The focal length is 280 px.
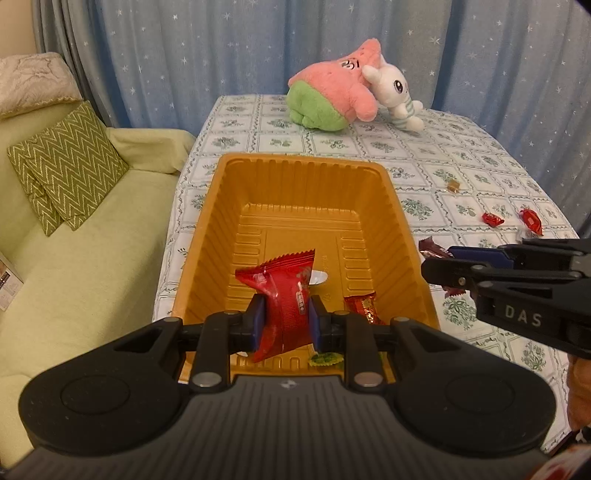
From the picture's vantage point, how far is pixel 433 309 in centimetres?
20.5

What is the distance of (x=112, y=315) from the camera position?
2.004 ft

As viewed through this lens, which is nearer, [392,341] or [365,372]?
[365,372]

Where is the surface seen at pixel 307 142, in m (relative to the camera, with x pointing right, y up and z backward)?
(0.037, 0.171, -0.499)

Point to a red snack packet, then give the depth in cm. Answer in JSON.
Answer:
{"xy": [286, 291], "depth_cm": 15.1}

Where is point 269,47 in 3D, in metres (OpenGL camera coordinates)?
(-0.060, 0.603, -0.749)

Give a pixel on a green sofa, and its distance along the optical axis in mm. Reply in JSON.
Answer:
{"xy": [74, 236], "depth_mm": 748}

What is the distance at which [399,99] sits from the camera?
50.5 centimetres

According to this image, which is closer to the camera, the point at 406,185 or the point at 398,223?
the point at 398,223

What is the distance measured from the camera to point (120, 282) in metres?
0.670

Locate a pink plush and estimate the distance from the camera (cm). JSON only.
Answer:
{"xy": [332, 96], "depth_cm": 46.1}

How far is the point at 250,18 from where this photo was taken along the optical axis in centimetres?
66.8

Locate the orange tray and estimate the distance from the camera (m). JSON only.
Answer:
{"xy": [303, 166], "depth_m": 0.344}

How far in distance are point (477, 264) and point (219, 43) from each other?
94.9 centimetres

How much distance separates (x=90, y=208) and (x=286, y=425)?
1.064 m

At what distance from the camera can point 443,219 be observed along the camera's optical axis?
1.237ft

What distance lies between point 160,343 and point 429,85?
887mm

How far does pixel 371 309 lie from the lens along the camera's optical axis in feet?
0.841

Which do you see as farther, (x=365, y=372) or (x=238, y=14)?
(x=238, y=14)

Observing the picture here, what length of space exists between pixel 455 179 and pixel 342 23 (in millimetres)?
581

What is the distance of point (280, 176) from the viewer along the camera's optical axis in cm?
35.1
